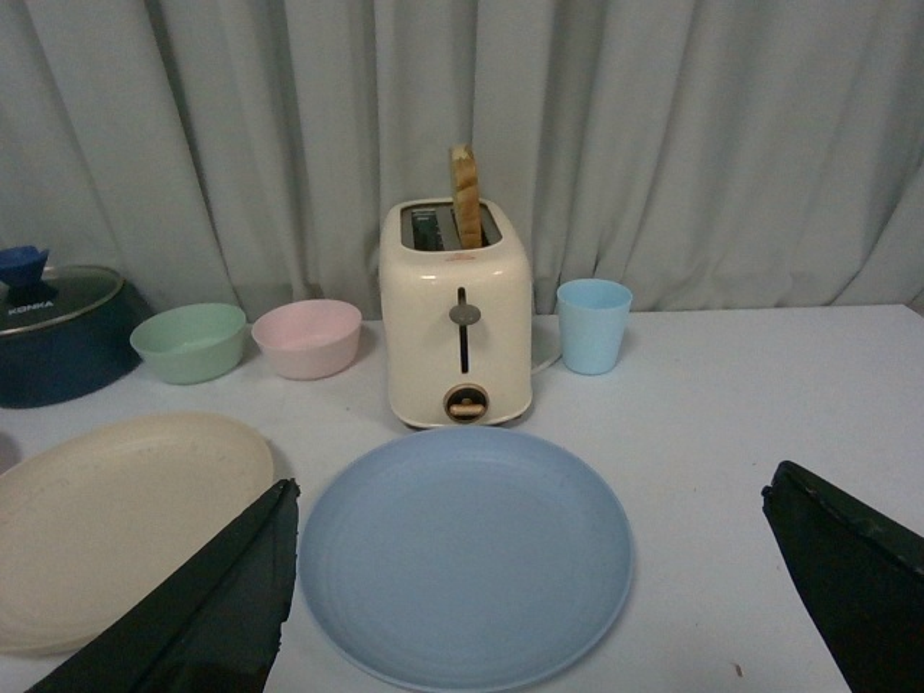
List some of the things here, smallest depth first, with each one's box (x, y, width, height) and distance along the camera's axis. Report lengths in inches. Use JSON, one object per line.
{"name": "blue plate", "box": [299, 427, 333, 265], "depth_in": 15.8}
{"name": "beige plate", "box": [0, 413, 273, 241], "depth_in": 17.3}
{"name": "cream toaster", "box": [380, 198, 153, 229], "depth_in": 17.5}
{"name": "bread slice", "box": [450, 144, 32, 106], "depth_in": 19.1}
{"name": "dark blue pot", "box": [0, 267, 152, 142], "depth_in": 22.3}
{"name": "light blue cup", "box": [557, 279, 75, 96], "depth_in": 22.6}
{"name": "gray curtain", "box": [0, 0, 924, 319], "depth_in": 23.5}
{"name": "glass pot lid", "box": [0, 266, 124, 70], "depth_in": 23.8}
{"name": "green bowl", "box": [130, 303, 117, 81], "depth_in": 26.7}
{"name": "pink bowl", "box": [253, 299, 108, 81], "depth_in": 26.8}

